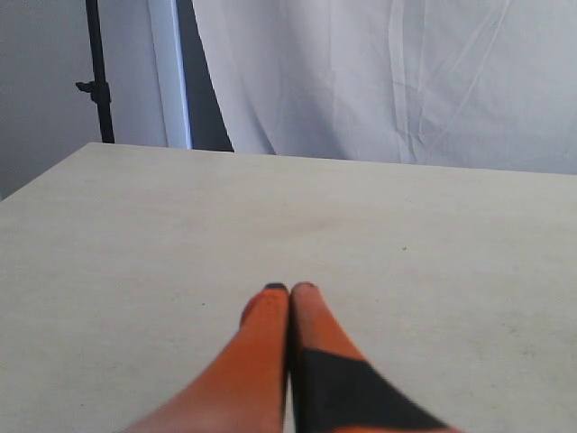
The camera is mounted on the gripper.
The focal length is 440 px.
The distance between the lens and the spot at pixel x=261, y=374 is 7.4 centimeters.
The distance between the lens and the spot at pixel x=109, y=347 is 35.2 centimeters.
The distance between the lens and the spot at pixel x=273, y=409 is 6.4 centimeters.
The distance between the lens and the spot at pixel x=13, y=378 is 32.6 centimeters.
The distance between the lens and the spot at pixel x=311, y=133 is 82.9 centimeters.
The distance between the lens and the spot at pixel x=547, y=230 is 50.8 centimeters.
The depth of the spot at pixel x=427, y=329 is 37.3 centimeters.
